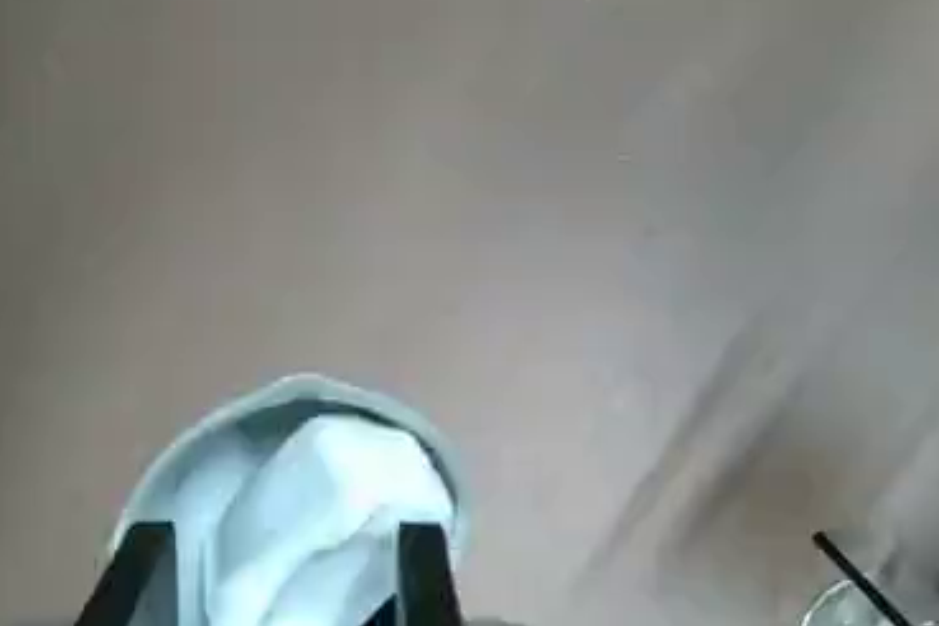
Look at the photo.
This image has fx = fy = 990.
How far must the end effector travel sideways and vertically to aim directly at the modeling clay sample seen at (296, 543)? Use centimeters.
In the wrist camera view, aligning the jaws with the modeling clay sample seen at (296, 543) takes a move of 0.1 cm right and 0.7 cm up.
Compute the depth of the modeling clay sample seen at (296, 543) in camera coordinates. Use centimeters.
The z-distance from the camera to the modeling clay sample seen at (296, 543) is 15.3 cm.
